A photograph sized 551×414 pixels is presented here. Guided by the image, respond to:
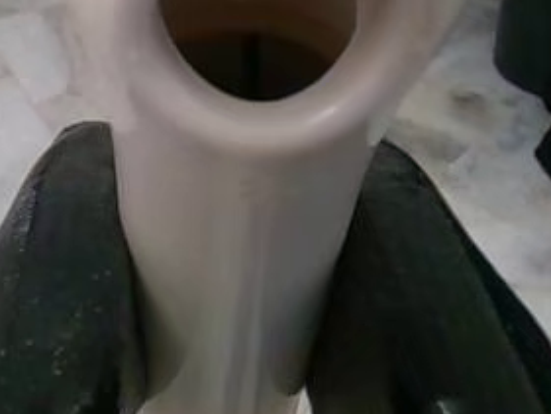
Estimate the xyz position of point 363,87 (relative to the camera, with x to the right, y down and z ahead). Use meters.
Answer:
(0.006, -0.009, 0.059)

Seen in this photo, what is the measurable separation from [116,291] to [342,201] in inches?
0.78

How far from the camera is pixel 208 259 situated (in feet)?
0.217

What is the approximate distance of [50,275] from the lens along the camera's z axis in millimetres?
64

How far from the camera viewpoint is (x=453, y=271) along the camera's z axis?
0.235 ft

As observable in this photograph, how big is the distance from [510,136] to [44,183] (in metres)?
1.363

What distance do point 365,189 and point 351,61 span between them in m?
0.021

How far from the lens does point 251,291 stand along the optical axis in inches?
2.72

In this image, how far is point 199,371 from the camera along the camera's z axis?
0.261ft

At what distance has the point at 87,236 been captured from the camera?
0.224 ft

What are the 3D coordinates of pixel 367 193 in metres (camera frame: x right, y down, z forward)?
(0.008, -0.001, 0.077)

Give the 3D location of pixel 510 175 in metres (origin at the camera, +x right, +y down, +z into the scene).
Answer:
(0.356, -0.053, 1.299)

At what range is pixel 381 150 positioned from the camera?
82 millimetres

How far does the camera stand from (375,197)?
0.077m

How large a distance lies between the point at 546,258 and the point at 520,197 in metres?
0.124

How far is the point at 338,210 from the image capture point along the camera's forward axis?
6.6 centimetres
